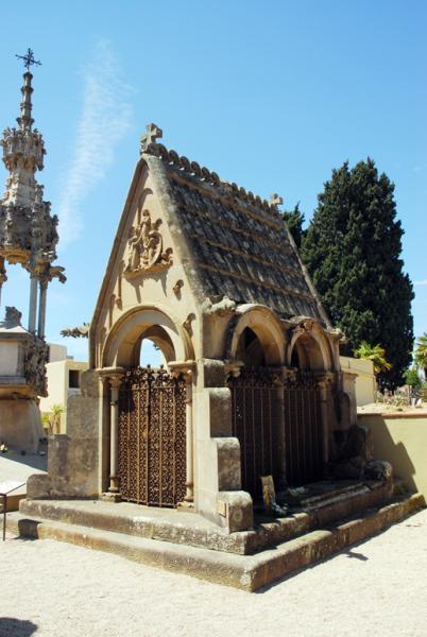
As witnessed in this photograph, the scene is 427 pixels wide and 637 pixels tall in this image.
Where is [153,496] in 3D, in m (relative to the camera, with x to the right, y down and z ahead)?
(-0.89, 2.63, 8.30)

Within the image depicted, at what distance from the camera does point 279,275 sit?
10.7 meters

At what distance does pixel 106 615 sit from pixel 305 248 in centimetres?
3470

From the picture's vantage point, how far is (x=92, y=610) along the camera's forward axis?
5.37m

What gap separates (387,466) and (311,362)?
2.32 metres

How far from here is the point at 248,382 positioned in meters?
8.69

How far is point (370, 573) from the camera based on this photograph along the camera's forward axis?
6.56m

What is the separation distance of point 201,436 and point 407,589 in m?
2.95

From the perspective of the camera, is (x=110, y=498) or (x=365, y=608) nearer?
(x=365, y=608)

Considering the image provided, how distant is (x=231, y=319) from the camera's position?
26.3ft

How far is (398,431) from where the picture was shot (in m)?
11.6

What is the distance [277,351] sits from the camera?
9.12 metres

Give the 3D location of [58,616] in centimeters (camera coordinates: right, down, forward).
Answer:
(-145, 279, 525)

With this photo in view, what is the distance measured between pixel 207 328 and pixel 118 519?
2.85m

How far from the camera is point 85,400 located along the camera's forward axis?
9211 millimetres

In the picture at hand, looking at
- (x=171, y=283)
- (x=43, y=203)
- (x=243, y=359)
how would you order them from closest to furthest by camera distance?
(x=171, y=283) < (x=243, y=359) < (x=43, y=203)

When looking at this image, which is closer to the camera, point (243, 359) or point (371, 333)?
point (243, 359)

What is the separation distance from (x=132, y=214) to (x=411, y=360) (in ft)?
101

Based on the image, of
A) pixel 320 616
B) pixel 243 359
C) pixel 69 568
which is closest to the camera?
pixel 320 616

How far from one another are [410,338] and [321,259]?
7.72 m

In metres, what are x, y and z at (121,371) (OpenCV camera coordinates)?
(-1.47, 0.84, 8.99)

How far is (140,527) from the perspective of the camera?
7.28 metres

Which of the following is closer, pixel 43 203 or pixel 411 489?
pixel 411 489
